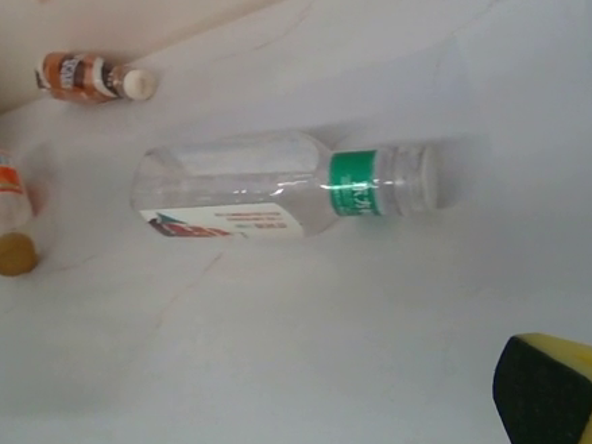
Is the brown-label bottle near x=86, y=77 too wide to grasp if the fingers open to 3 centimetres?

yep

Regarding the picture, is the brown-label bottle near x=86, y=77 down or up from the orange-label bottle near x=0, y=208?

up

